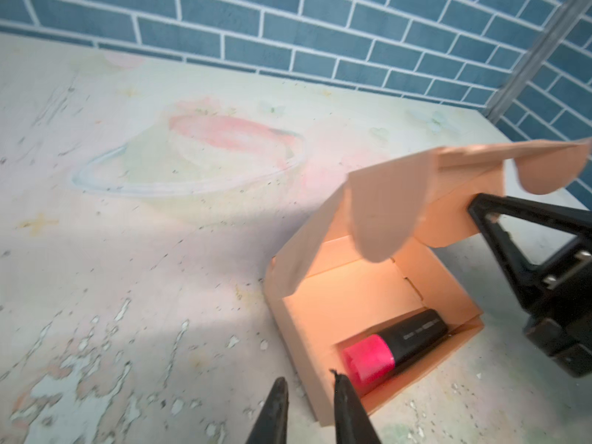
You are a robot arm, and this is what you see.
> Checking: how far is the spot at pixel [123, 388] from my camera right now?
159 millimeters
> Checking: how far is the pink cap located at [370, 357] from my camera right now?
177 millimeters
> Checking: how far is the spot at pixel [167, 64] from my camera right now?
411 millimeters
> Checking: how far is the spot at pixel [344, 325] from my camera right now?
210 millimeters
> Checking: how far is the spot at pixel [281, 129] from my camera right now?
376 millimeters
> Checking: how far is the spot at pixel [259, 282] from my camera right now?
221 millimeters
